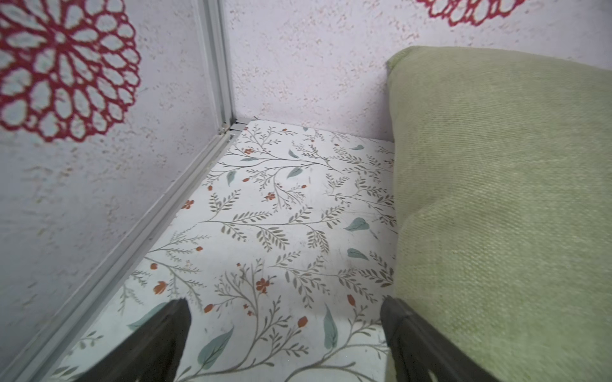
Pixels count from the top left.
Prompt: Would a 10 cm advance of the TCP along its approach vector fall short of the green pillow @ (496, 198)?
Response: no

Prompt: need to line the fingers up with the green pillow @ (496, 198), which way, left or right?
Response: right

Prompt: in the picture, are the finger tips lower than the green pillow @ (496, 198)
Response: yes

